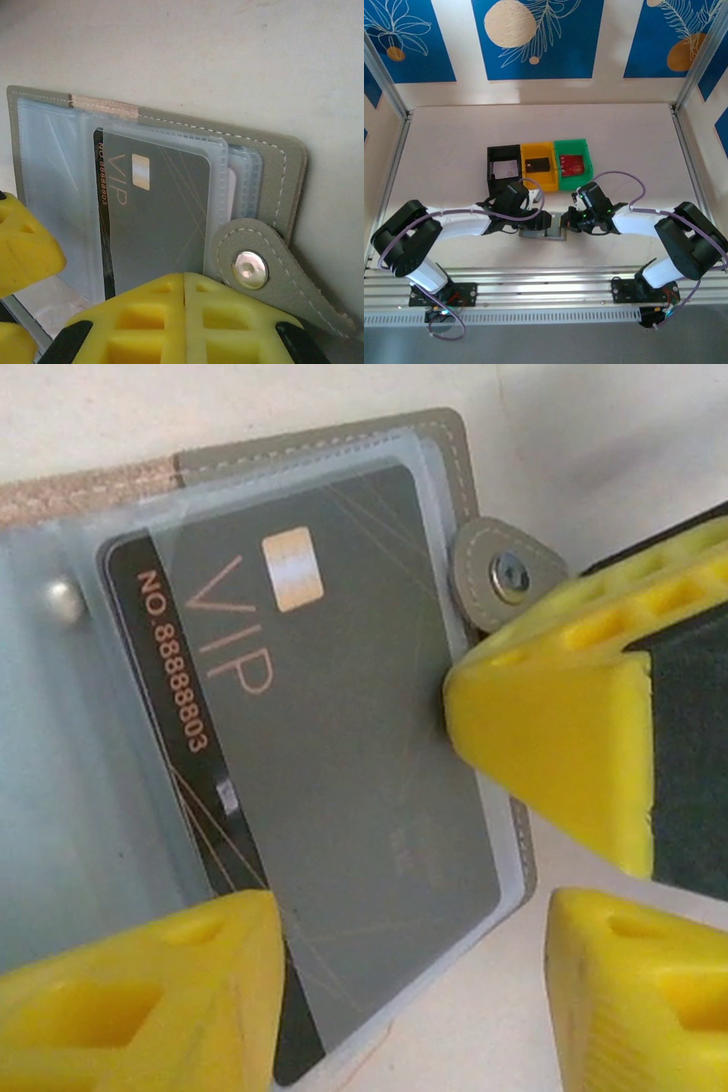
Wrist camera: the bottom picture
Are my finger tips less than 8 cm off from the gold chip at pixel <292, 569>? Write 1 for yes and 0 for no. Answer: 1
